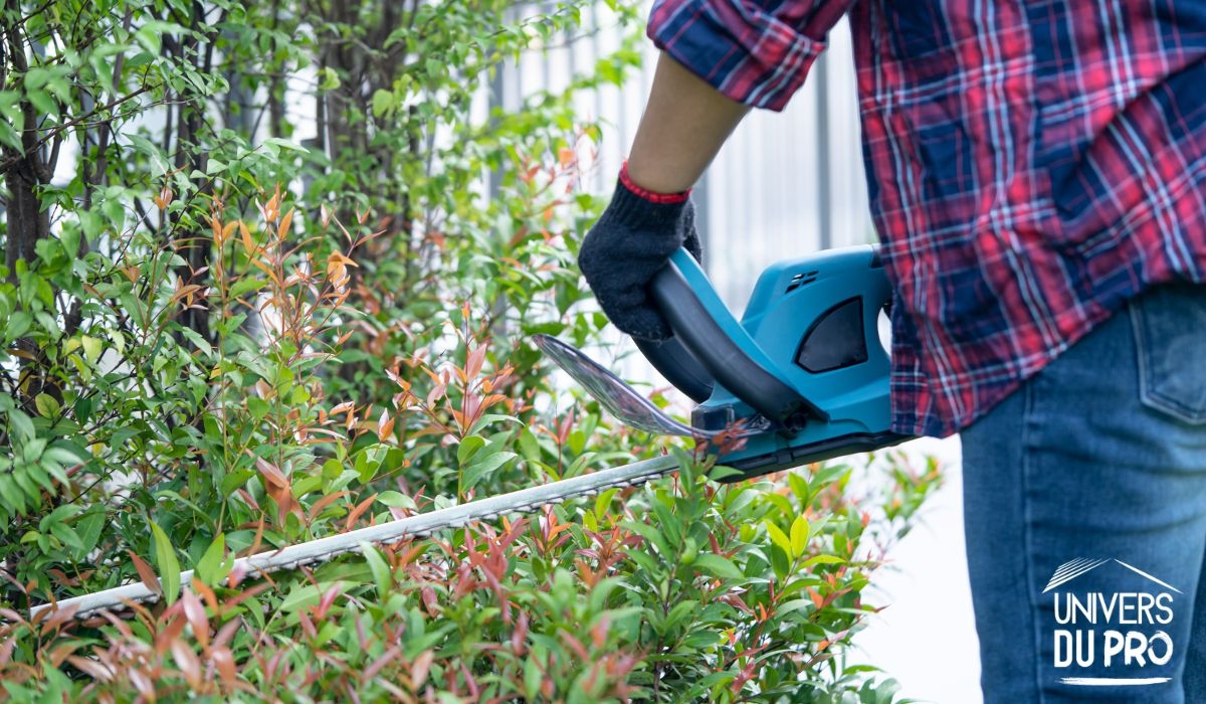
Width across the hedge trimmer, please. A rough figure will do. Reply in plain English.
Approximately 17cm.

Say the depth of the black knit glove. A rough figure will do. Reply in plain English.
Somewhere near 142cm.

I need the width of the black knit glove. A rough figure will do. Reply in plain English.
11cm, roughly.

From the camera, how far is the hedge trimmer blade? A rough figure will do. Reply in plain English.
Somewhere near 148cm.

